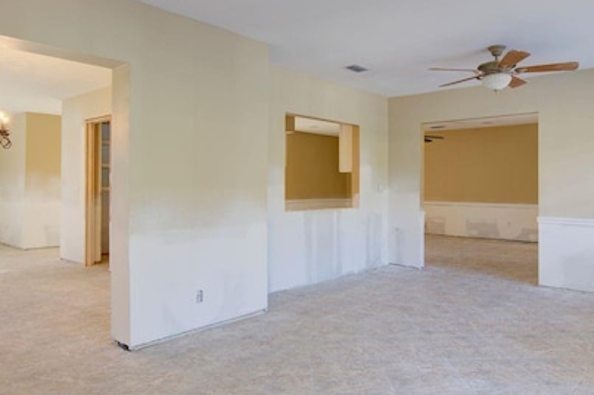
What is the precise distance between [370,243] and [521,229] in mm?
4966

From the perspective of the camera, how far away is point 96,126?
7043mm

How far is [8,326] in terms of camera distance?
162 inches

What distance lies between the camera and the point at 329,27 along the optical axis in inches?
155

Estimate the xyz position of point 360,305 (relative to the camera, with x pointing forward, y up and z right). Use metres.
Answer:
(4.70, -1.12, 0.67)

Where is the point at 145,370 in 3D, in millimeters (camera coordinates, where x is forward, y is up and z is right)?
(3145, -1169, -1022)

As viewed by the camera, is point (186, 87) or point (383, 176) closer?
point (186, 87)

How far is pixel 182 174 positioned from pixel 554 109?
4.56 meters

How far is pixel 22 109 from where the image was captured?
8359mm

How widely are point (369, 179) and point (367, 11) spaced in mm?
3428

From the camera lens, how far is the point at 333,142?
12.1 meters

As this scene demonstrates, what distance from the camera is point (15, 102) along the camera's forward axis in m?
7.59

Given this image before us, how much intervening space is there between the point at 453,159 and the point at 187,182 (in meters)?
8.64

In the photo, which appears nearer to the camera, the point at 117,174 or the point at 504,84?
the point at 117,174

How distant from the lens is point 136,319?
3509mm

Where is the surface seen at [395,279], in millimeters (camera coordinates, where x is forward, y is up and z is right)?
(5973, -1083, 1326)

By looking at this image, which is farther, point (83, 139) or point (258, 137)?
point (83, 139)

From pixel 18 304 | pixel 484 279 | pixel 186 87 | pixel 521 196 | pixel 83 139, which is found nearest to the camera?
pixel 186 87

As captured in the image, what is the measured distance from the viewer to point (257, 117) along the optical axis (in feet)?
14.3

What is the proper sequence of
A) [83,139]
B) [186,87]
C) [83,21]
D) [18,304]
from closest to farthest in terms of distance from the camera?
[83,21] → [186,87] → [18,304] → [83,139]

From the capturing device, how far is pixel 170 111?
368 cm

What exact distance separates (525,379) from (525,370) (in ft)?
0.50

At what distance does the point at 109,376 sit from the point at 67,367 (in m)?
0.38
